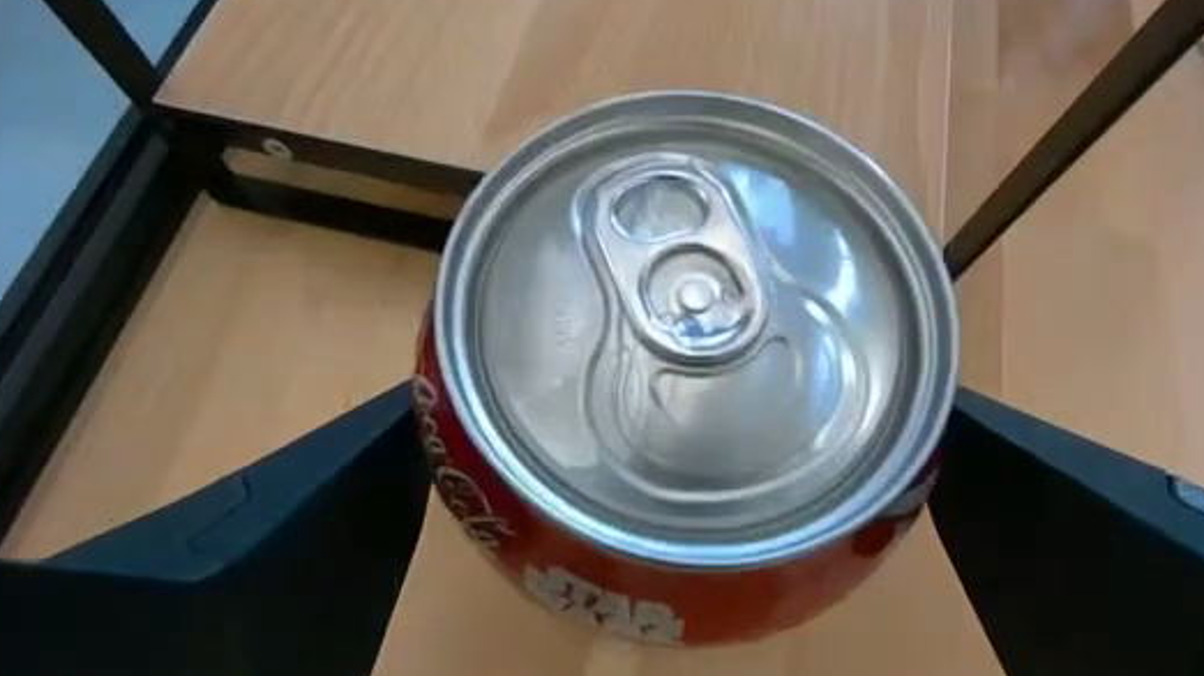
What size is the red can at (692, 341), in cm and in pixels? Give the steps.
Physical size ≈ 6.1 cm
Endpoints: (622, 635), (750, 103)
Apparent size = √((750 - 622)² + (635 - 103)²) = 547 px
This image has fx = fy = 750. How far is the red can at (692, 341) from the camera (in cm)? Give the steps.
Distance = focal length · physical size / apparent size = 750 · 6.1 / 547 = 8.4 cm
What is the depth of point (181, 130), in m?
0.194
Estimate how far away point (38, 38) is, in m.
1.334
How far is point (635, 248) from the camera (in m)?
0.081
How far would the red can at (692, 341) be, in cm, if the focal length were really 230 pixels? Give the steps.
Distance = focal length · physical size / apparent size = 230 · 6.1 / 547 = 2.6 cm
